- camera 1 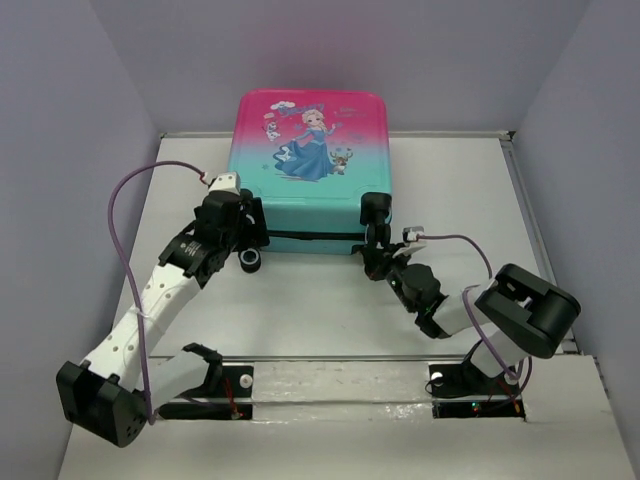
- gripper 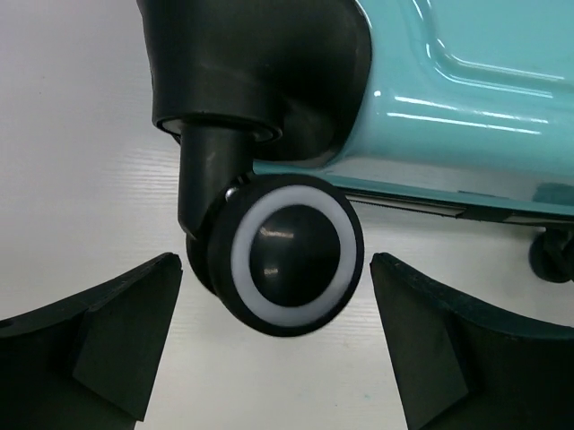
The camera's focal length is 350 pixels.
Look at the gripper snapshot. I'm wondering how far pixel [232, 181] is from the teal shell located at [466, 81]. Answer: approximately 0.098 meters
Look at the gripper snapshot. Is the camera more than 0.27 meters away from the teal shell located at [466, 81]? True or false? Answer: false
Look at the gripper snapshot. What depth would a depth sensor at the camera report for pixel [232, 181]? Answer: approximately 0.134 meters
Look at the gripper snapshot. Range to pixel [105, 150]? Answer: approximately 0.307 meters
